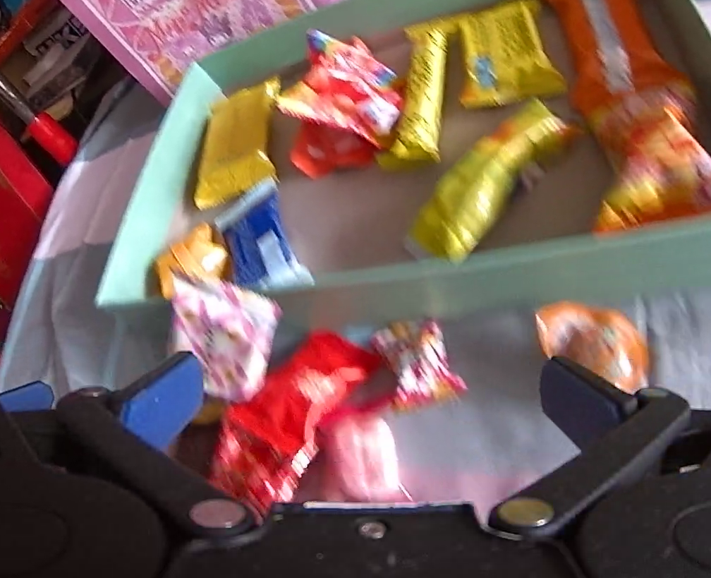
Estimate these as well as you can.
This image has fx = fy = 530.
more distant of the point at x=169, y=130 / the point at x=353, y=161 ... the point at x=169, y=130
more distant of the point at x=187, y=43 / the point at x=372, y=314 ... the point at x=187, y=43
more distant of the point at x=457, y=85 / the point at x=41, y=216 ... the point at x=41, y=216
